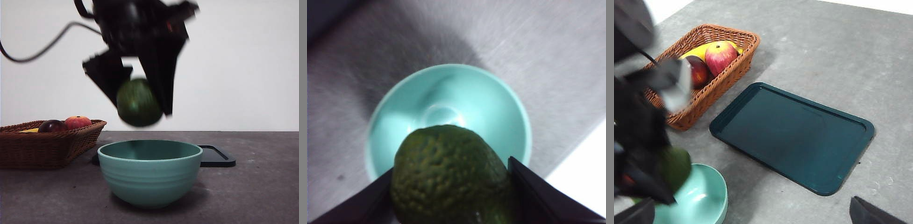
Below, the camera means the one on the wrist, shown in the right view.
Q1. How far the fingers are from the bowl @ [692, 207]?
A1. 31.3 cm.

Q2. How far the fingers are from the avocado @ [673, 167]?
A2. 20.3 cm.

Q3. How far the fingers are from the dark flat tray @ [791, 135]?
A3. 35.6 cm.

